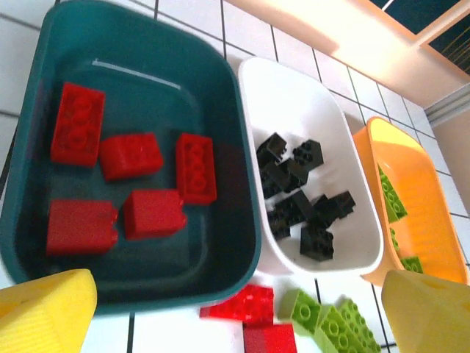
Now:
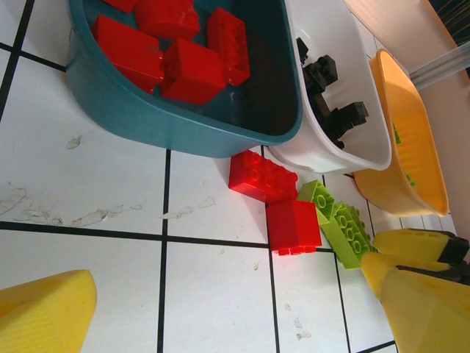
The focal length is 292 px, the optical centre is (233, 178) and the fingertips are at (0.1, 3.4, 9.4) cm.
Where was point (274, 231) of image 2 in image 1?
out of view
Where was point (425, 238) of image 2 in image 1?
out of view
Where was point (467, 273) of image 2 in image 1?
out of view
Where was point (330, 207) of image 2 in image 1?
[316, 316]
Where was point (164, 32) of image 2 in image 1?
[129, 173]
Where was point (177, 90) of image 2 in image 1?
[138, 236]
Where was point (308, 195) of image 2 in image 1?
[289, 309]
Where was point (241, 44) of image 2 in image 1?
[208, 164]
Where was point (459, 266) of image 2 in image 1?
out of view
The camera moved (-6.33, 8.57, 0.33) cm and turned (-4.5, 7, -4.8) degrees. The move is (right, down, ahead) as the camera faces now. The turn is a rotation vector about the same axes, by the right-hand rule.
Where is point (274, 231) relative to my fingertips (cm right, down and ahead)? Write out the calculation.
Match in image 1: out of view, so can't triangulate
Estimated depth ≈ 25.0 cm
Right of the camera = (x - centre x) × depth / focal length = (274 - 233) × 25.0 / 292 = 3.5 cm
Down from the camera = (y - centre y) × depth / focal length = (231 - 178) × 25.0 / 292 = 4.5 cm
From the fingertips = (right, down, depth) - fingertips = (3.5, 4.5, 25.0) - (0.1, 3.4, 9.4) = (3.4, 1.1, 15.6) cm
Would the fingertips close on that exact spot? no
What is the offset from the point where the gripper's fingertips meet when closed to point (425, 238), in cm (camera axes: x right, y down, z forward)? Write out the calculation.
Match in image 1: out of view, so can't triangulate
Estimated depth ≈ 27.4 cm
Right of the camera ≈ 18.3 cm
Down from the camera ≈ 5.7 cm
From the fingertips = (right, down, depth) - fingertips = (18.3, 5.7, 27.4) - (0.1, 3.4, 9.4) = (18.2, 2.3, 18.0) cm
Would the fingertips close on that exact spot? no
